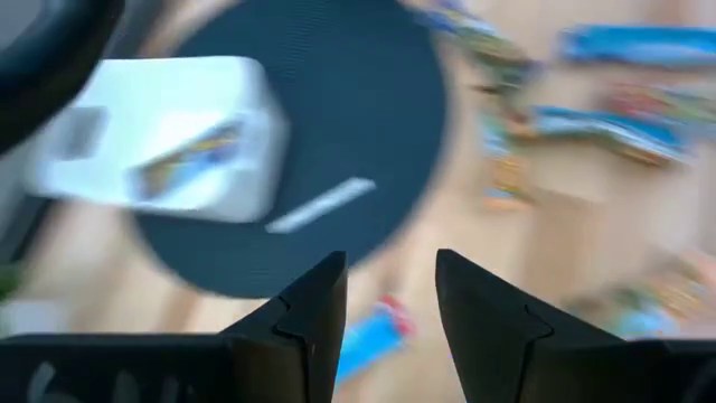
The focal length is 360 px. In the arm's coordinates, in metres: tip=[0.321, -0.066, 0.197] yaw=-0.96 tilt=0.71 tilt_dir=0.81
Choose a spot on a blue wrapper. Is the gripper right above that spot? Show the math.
Blue wrapper: at (660, 46)
Spot straight below the gripper: (416, 311)
Offset right in the image ~ 0.220 m
Offset up in the image ~ 0.213 m
Image right, in the arm's axes = (cos(yaw), sin(yaw)) = (cos(-0.96), sin(-0.96)) = (0.574, -0.819)
Image up, in the arm's axes = (-sin(yaw), cos(yaw)) = (0.819, 0.574)
Move = offset right * image right + offset up * image up = 0.220 * (0.574, -0.819) + 0.213 * (0.819, 0.574) = (0.301, -0.058) m
New position = tip + move = (0.321, -0.066) + (0.301, -0.058) = (0.622, -0.124) m
Length of the move = sqrt(0.301**2 + (-0.058)**2) = 0.307 m
Lined up (within 0.02 m)? 0.307 >= 0.02, so no
